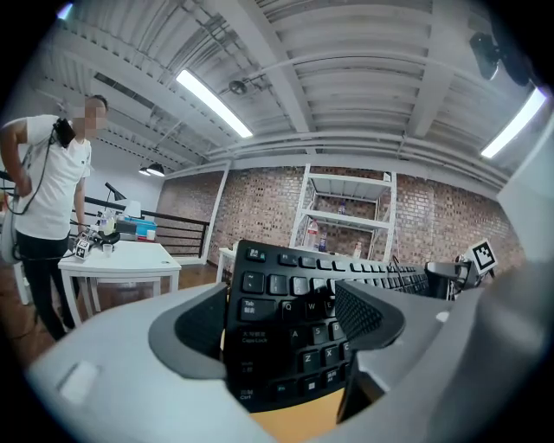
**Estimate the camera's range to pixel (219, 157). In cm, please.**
315 cm.

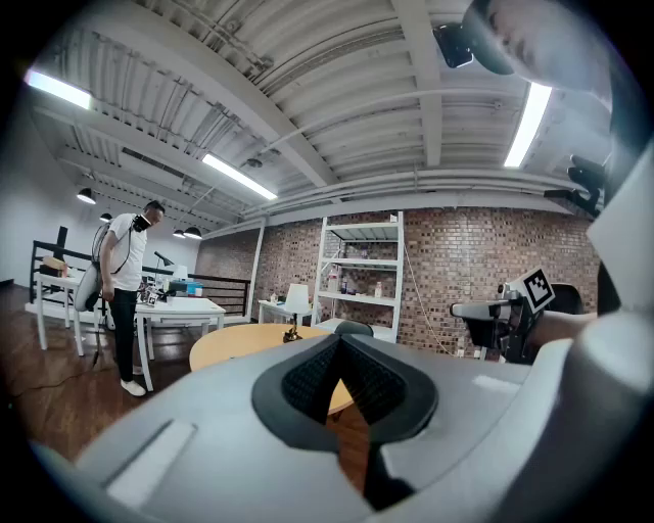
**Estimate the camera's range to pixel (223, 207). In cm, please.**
382 cm.

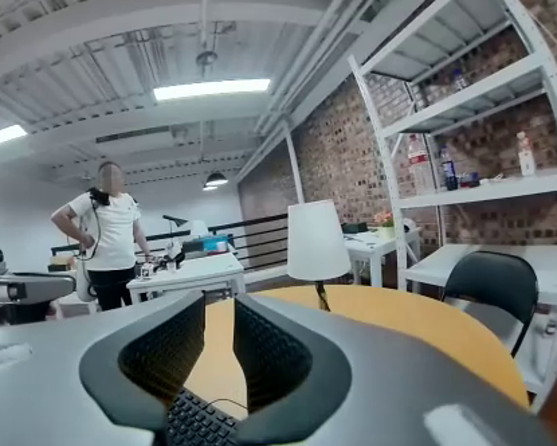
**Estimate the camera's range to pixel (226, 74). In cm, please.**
222 cm.

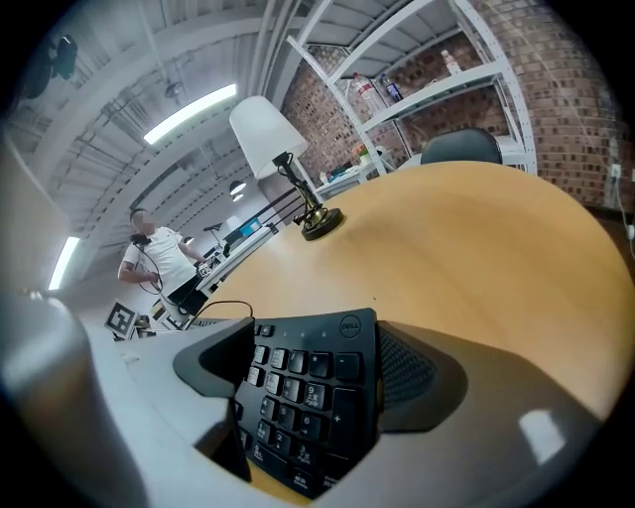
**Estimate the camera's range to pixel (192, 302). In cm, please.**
106 cm.

